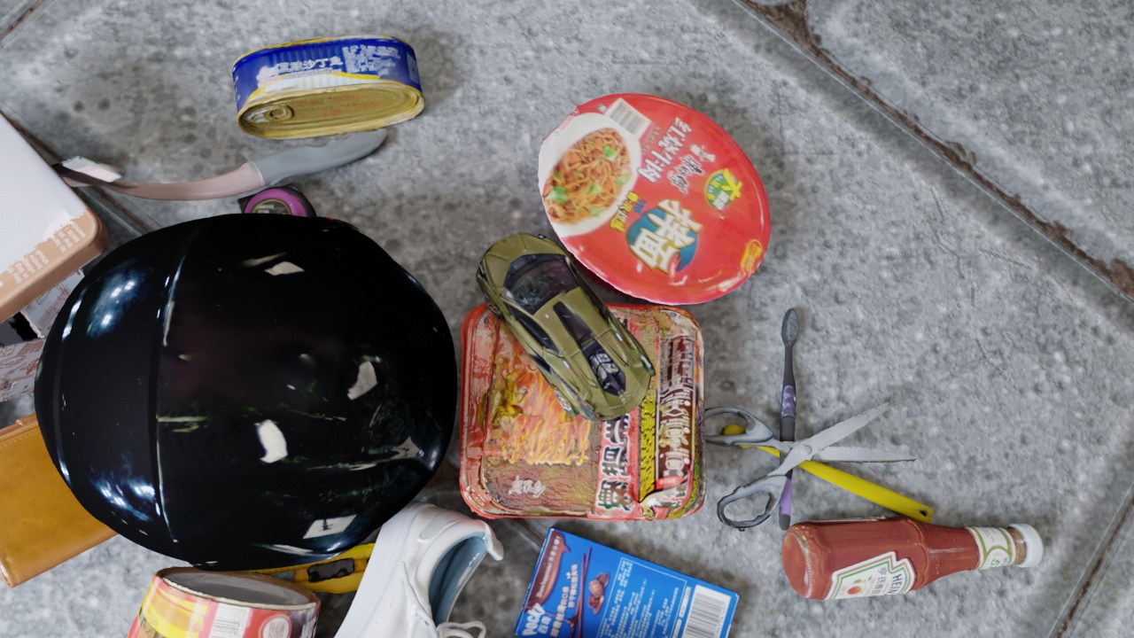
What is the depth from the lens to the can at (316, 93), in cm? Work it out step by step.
Edges: (235, 99), (420, 78)
Physical span parallel to the image plane ≈ 15.0 cm
Span in the image = √((420 − 235)² + (99 − 78)²) = 186 px
Focal length ≈ 810 px
Depth = focal length × physical span / span in the image = 810 × 15.0 / 186 = 65.3 cm
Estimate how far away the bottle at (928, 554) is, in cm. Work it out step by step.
Edges: (781, 560), (1043, 545)
Physical span parallel to the image plane ≈ 20.9 cm
Span in the image = √((1043 − 781)² + (560 − 545)²) = 262 px
Depth = focal length × physical span / span in the image = 810 × 20.9 / 262 = 64.6 cm
